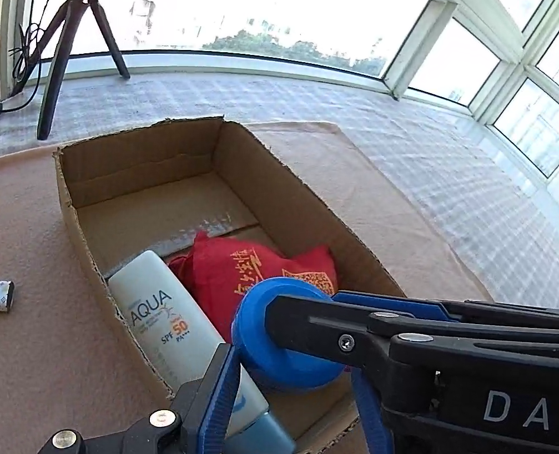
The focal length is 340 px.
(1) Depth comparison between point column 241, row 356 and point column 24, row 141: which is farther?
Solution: point column 24, row 141
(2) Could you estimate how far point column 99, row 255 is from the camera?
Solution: about 9.3 inches
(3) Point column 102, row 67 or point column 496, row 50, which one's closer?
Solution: point column 102, row 67
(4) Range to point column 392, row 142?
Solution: about 24.6 inches
